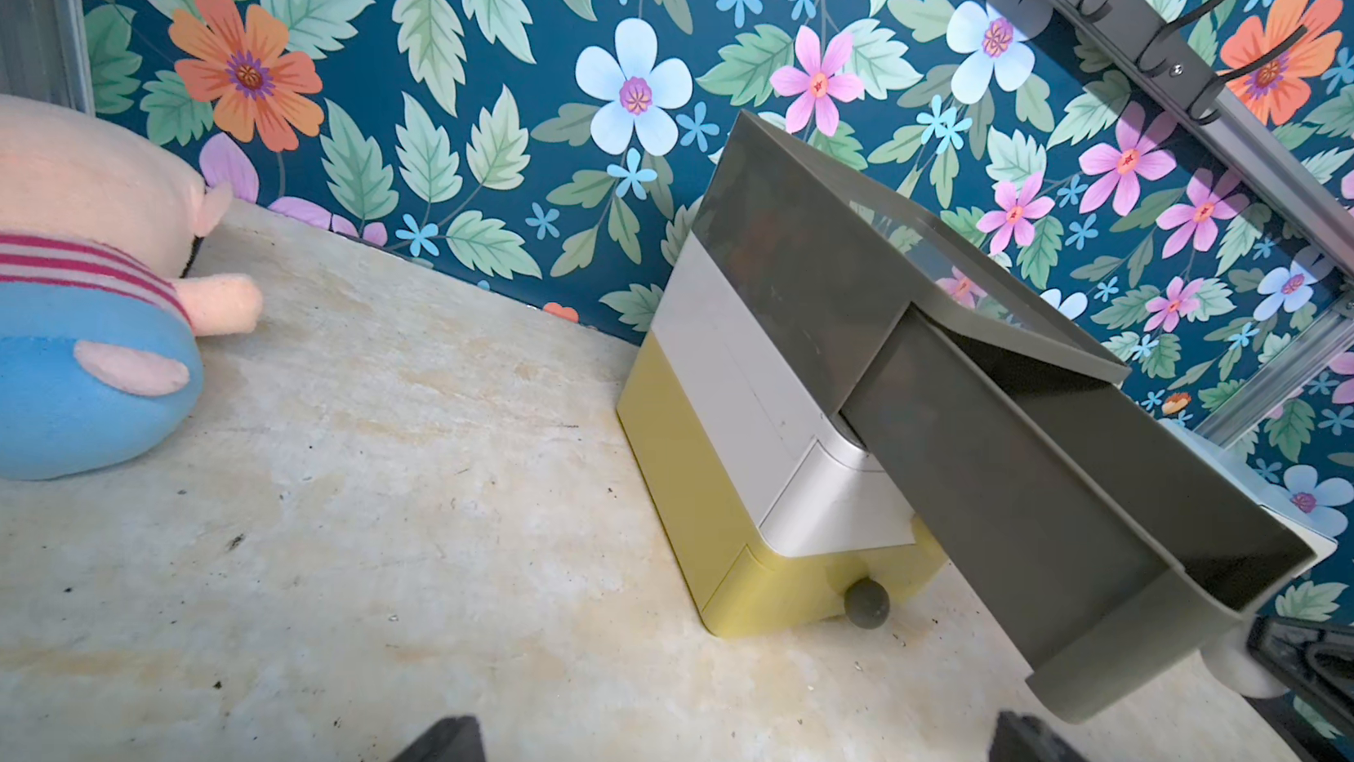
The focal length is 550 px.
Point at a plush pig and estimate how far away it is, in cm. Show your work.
Pixel: (100, 207)
Edge pixels: (125, 130), (125, 459)
Size in the image = 459 - 130 = 329 px
Real size ≈ 14.6 cm
Distance from the camera = focal length * real size / size in the image = 550 * 14.6 / 329 = 24.4 cm
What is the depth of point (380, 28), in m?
0.383
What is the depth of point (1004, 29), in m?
0.456
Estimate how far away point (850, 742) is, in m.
0.313
